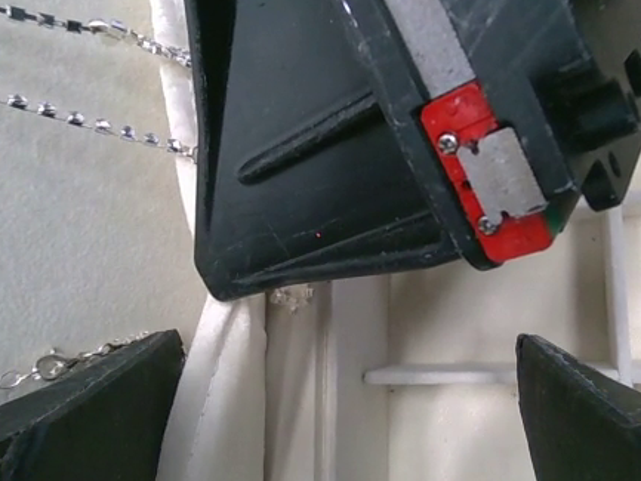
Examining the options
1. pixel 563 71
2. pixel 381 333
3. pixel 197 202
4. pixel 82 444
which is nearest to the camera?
pixel 563 71

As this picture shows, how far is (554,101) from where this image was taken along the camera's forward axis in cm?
7.6

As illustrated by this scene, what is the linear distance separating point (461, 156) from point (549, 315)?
139mm

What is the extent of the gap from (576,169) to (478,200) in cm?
1.5

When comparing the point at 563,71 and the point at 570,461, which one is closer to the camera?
the point at 563,71

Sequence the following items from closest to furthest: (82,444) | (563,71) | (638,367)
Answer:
(563,71), (82,444), (638,367)

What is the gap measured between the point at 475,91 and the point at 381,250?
35 millimetres

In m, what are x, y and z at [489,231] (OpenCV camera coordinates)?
(0.026, -0.001, 0.086)

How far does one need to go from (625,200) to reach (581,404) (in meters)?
0.12

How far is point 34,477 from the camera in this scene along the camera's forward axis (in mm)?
88

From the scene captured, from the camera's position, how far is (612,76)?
0.246 feet

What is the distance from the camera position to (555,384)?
0.11 metres

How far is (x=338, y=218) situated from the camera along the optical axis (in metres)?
0.11

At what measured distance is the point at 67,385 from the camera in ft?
0.35

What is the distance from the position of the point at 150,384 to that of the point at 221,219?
40 mm

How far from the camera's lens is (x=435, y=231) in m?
0.10

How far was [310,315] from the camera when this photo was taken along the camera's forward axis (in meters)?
0.18

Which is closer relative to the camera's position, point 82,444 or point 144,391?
point 82,444

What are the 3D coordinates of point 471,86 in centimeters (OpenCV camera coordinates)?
(2.1, -2.1, 7.9)

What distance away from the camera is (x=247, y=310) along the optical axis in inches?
6.03

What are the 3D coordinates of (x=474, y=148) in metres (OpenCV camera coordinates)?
(0.022, -0.013, 0.082)

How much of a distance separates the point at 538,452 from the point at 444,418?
91mm

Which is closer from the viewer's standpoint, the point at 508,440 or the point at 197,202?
the point at 197,202
